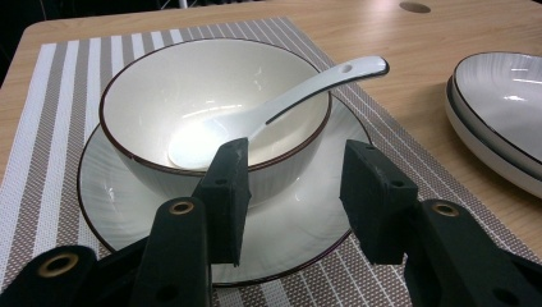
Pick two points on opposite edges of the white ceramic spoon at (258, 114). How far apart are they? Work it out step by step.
True size ≈ 13.0 cm
Opposite edges: (172, 160), (370, 56)
Apparent size = sqrt((370 - 172)^2 + (160 - 56)^2) = 224 px
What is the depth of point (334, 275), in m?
0.154
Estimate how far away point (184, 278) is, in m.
0.052
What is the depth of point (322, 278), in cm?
15.3
